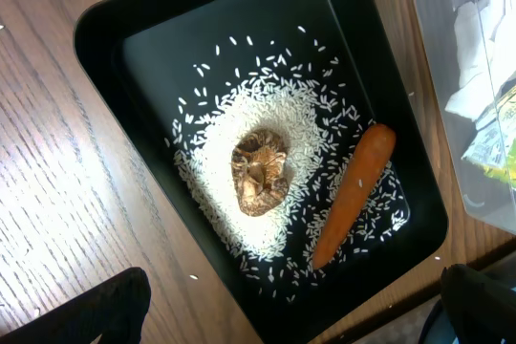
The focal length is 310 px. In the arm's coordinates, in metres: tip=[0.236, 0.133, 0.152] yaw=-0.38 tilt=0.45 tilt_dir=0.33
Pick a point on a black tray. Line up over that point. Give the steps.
Black tray: at (344, 20)
Going straight down, the gripper lands at: (225, 182)
Error right in the image ≈ 0.096 m
Error up in the image ≈ 0.128 m
Image right, in the arm's axes = (cos(yaw), sin(yaw)) = (cos(-0.38), sin(-0.38)) = (0.929, -0.371)
Image up, in the arm's axes = (-sin(yaw), cos(yaw)) = (0.371, 0.929)
Move = error right × image right + error up × image up = 0.096 × (0.929, -0.371) + 0.128 × (0.371, 0.929) = (0.137, 0.083) m
New position = tip + move = (0.236, 0.133) + (0.137, 0.083) = (0.373, 0.216) m
Length of the move = √(0.137² + 0.083²) = 0.160 m
Lined up before the move (within 0.02 m)? 0.160 ≥ 0.02, so no
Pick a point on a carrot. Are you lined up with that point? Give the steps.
Carrot: at (369, 159)
Going straight down, the gripper lands at: (225, 182)
Error right in the image ≈ 0.112 m
Error up in the image ≈ 0.018 m
Image right, in the arm's axes = (cos(yaw), sin(yaw)) = (cos(-0.38), sin(-0.38)) = (0.929, -0.371)
Image up, in the arm's axes = (-sin(yaw), cos(yaw)) = (0.371, 0.929)
Move = error right × image right + error up × image up = 0.112 × (0.929, -0.371) + 0.018 × (0.371, 0.929) = (0.111, -0.025) m
New position = tip + move = (0.236, 0.133) + (0.111, -0.025) = (0.347, 0.108) m
Length of the move = √(0.111² + (-0.025)²) = 0.114 m
Lined up (within 0.02 m)? 0.114 ≥ 0.02, so no
